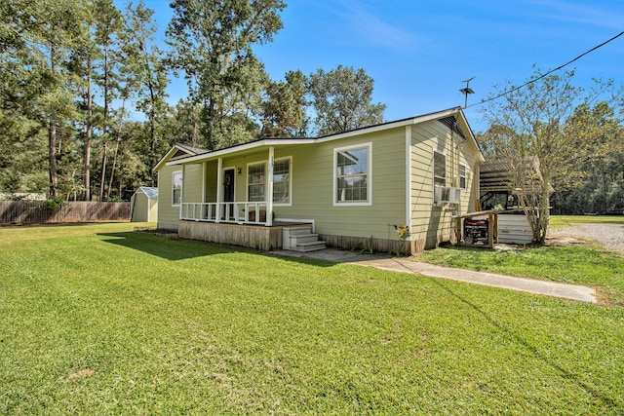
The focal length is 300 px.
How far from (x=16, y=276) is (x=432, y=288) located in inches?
261

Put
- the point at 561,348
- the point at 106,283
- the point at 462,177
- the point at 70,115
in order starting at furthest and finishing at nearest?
1. the point at 70,115
2. the point at 462,177
3. the point at 106,283
4. the point at 561,348

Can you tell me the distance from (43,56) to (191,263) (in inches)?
593

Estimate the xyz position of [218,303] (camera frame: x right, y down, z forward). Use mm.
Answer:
(-1118, 1147, 3555)

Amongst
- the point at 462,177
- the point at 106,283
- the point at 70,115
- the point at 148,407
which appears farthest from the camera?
the point at 70,115

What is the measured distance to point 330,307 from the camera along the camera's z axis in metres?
3.41

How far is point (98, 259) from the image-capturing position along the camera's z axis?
6.29 m

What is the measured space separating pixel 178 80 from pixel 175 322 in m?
25.0

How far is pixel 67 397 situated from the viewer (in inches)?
73.0

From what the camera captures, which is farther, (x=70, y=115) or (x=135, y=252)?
(x=70, y=115)

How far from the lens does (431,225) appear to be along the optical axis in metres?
7.98

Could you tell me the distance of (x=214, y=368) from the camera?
2.17 metres

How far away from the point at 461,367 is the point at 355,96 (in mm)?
30149

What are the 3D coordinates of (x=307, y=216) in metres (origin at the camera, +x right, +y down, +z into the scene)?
(-0.13, 0.26, 8.77)

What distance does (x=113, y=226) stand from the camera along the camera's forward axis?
16.5 metres

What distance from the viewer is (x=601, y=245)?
8.18 metres

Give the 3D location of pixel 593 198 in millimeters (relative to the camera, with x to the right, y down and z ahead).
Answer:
(32754, -1135, 34469)

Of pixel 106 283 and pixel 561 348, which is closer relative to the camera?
pixel 561 348

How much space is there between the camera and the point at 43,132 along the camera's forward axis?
23062 mm

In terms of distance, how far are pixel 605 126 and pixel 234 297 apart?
32.4 feet

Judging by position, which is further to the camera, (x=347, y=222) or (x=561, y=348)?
(x=347, y=222)

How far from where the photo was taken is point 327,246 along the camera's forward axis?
26.9 feet

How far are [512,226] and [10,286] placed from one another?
1264 cm
